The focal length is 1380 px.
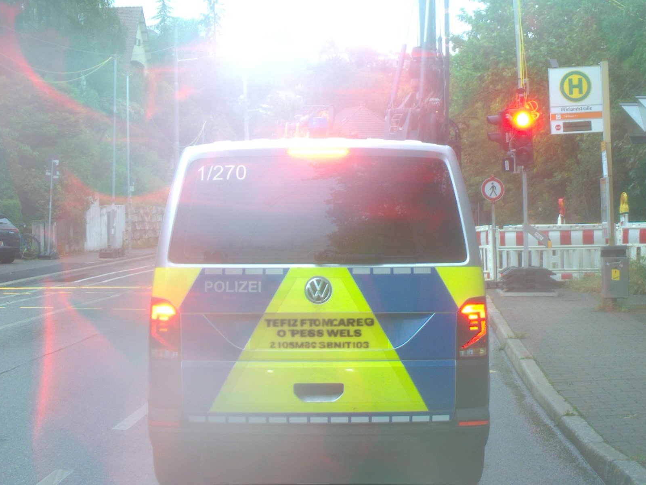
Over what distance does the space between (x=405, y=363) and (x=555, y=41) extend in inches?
1084

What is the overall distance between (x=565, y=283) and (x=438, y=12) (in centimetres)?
3526

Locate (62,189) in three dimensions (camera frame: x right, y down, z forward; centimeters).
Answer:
(-820, -165, 4351)

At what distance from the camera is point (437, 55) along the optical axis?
57.0m

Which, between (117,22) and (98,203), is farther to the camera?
(117,22)

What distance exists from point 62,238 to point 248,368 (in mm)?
34284

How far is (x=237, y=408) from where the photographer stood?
277 inches

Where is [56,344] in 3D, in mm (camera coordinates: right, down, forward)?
(-3073, 1172, 15944)

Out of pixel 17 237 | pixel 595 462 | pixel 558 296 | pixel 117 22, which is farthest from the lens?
pixel 117 22

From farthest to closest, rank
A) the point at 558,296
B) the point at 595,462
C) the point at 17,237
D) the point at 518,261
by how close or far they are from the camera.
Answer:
1. the point at 17,237
2. the point at 518,261
3. the point at 558,296
4. the point at 595,462

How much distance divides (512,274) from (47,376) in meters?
11.1

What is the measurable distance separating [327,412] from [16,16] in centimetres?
4393

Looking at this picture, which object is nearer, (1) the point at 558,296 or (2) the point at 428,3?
(1) the point at 558,296

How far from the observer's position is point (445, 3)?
58.0m

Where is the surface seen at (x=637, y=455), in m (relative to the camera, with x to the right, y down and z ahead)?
(1.92, 1.29, 8.46)

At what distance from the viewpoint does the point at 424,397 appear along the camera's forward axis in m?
7.01

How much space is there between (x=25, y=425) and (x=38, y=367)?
12.7 feet

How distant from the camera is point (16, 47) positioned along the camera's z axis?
158 ft

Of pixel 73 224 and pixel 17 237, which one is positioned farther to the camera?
pixel 73 224

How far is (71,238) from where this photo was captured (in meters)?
42.8

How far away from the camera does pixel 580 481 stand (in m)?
8.14

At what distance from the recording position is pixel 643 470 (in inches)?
307

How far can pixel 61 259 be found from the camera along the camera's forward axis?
39.1m
